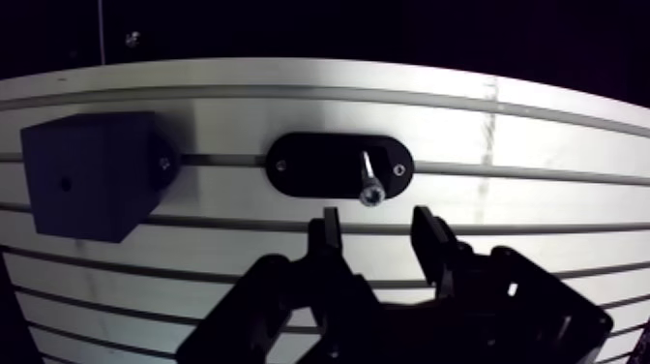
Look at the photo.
the holder at x=319, y=166 width (real): 4.5 cm
the holder at x=319, y=166 tip-to-tip length: 10.5 cm
the holder at x=319, y=166 camera distance: 25.5 cm
